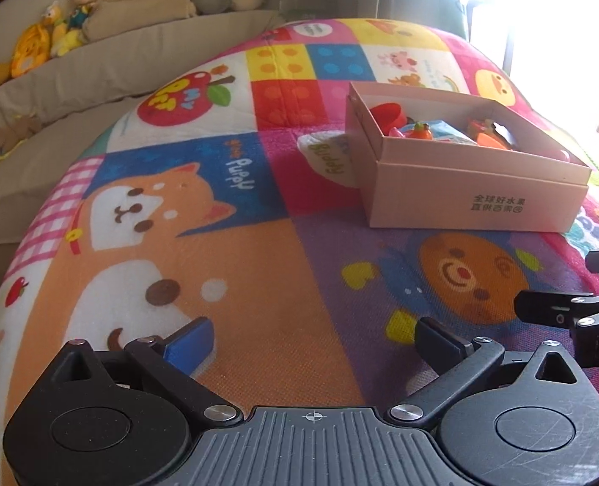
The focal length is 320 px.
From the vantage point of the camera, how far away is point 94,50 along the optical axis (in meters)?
0.854

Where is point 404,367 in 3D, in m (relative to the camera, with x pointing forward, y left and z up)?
(0.138, -0.050, -0.060)

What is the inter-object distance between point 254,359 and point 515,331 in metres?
0.147

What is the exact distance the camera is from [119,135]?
35.0 cm

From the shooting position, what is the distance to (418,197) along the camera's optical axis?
0.202m

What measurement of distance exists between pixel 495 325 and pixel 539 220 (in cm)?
12.1

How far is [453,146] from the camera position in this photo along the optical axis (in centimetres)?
17.8

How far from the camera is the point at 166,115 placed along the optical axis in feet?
1.208

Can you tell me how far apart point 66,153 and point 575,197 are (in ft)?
3.152

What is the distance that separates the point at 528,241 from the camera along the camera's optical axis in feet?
0.683

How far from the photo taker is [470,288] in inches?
6.91

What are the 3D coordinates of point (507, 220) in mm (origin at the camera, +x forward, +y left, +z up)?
(208, -162, 18)

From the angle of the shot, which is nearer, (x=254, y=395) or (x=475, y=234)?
(x=254, y=395)

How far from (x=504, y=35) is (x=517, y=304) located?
3051 mm

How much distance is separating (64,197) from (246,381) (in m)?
0.285

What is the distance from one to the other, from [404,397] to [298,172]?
0.723 feet

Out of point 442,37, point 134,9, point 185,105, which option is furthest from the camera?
point 134,9

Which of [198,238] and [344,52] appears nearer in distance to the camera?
[198,238]

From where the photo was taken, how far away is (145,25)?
0.866 m

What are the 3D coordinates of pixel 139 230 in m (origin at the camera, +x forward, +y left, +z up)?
(0.227, 0.126, 0.010)

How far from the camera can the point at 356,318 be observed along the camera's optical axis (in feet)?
0.537

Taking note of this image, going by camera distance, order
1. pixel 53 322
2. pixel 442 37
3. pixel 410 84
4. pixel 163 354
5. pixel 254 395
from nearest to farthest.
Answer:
pixel 163 354, pixel 254 395, pixel 53 322, pixel 410 84, pixel 442 37

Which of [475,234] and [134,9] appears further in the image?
[134,9]
